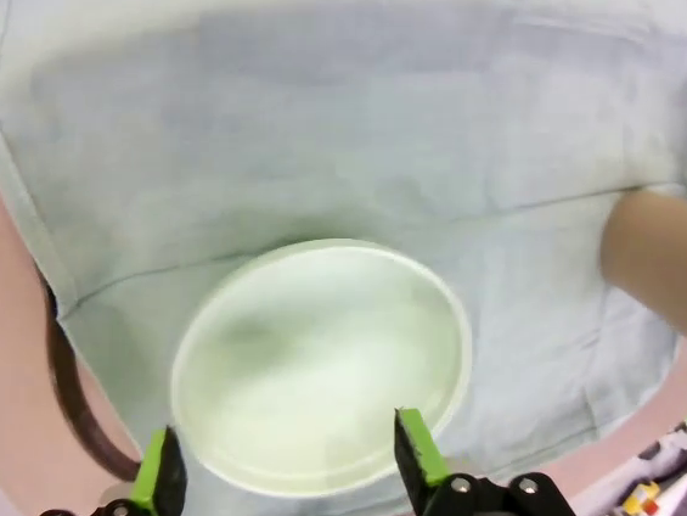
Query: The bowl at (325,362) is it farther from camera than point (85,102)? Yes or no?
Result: Yes
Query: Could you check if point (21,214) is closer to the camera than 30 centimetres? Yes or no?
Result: Yes
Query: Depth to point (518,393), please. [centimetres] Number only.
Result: 26.8
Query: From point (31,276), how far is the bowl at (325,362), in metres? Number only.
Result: 0.140
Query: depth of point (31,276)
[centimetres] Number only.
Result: 16.3
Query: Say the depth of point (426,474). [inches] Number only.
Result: 4.3
